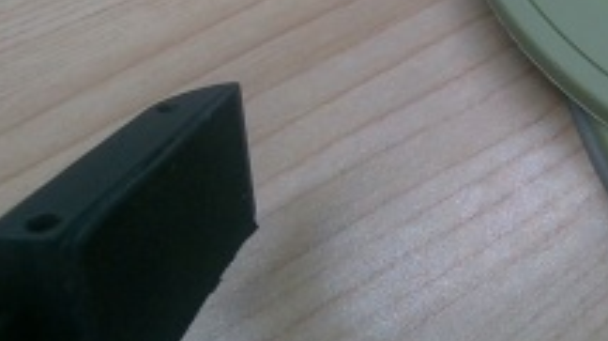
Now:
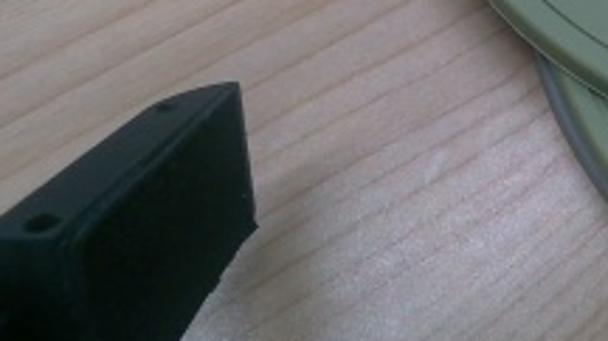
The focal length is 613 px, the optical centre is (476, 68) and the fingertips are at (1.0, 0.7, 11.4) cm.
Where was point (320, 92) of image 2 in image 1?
[356, 128]
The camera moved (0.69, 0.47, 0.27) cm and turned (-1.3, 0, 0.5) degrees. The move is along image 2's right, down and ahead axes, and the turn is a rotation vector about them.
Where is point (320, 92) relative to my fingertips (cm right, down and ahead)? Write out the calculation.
Match in image 1: (356, 128)
Lens distortion: small
Corrected for the turn = (356, 128) rotated by (1.3, 0, -0.5) degrees = (357, 115)
Parallax in x = 357 − 320 = 37 px
Pixels from centre = 357 − 476 = -119 px
Depth = (focal length × move right − pixels from centre × move ahead) / parallax = (613 × 0.69 − (-119) × 0.27) / 37 = (422.97 − (-32.13)) / 37 = 455.1 / 37 = 12.3 cm
Right of the camera = (x − centre x) × depth / focal length = (320 − 476) × 12.3 / 613 = -3.1 cm
Down from the camera = (y − centre y) × depth / focal length = (92 − 68) × 12.3 / 613 = 0.5 cm
Offset = (right, down, depth) − fingertips = (-3.1, 0.5, 12.3) − (1.0, 0.7, 11.4) = (-4.1, -0.2, 0.9) cm
Is that point where the fingertips would close? maybe
